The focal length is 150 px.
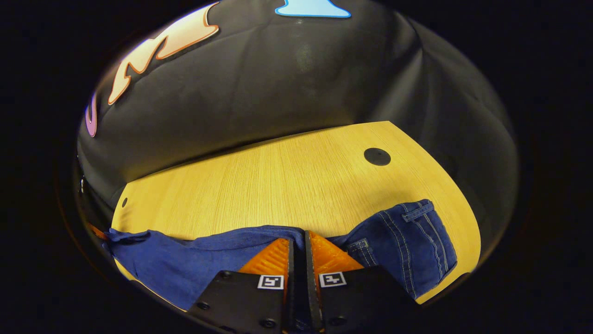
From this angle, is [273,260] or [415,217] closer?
[273,260]

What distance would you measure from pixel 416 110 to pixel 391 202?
441 millimetres

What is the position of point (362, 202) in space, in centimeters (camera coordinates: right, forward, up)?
(10.1, 21.4, -5.5)

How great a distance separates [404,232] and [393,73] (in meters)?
0.434

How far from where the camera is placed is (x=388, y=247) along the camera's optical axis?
12.0 centimetres

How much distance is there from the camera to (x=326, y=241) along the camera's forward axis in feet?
0.381

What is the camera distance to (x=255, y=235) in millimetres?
154

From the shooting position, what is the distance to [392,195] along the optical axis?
0.211 metres

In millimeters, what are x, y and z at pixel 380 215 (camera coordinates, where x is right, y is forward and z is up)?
(98, 149, -60)

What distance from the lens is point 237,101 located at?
0.237 m

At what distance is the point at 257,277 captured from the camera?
0.061 meters

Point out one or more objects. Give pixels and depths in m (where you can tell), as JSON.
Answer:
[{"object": "black cloth wall", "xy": [278, 93], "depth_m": 0.254}, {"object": "tabletop", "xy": [376, 157], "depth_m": 0.281}, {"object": "denim", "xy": [185, 264]}]

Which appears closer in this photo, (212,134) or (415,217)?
(415,217)

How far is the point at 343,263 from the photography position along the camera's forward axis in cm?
7.9

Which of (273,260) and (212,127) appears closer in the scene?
(273,260)

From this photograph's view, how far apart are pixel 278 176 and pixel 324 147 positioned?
129mm

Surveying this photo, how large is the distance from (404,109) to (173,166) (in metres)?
0.766

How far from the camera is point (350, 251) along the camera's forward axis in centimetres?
12.9
